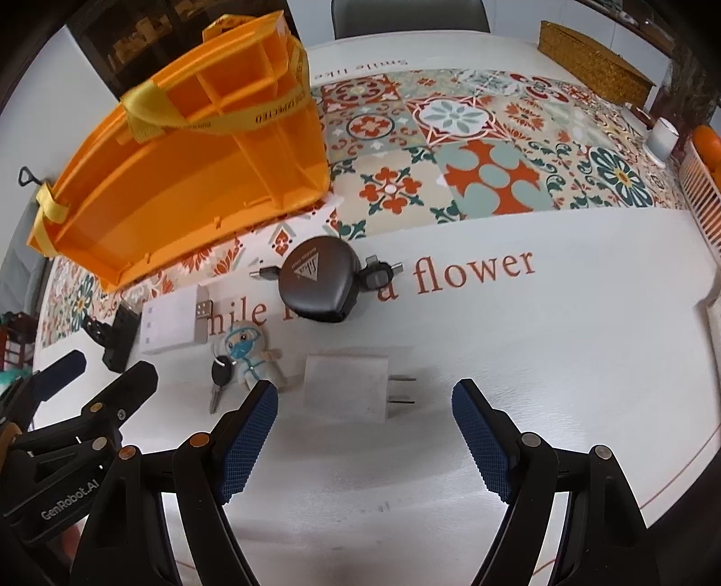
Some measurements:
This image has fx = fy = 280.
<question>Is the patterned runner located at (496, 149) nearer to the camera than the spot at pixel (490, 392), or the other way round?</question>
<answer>spot at pixel (490, 392)</answer>
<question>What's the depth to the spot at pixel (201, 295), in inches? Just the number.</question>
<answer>7.6</answer>
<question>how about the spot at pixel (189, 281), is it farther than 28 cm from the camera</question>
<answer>nope</answer>
